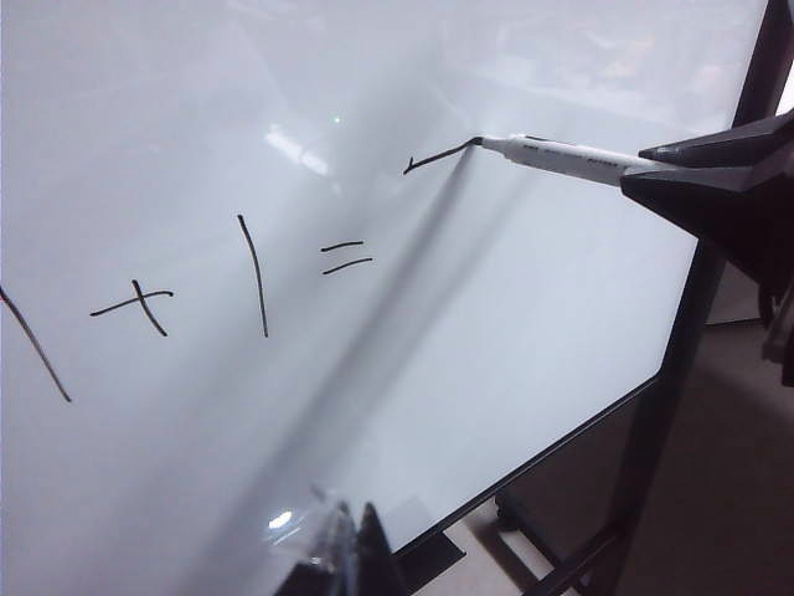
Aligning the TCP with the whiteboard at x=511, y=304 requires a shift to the right.
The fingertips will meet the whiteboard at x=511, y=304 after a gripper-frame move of 8.3 cm right, 12.6 cm down and 29.8 cm forward.
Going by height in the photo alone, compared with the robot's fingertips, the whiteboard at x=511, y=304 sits higher.
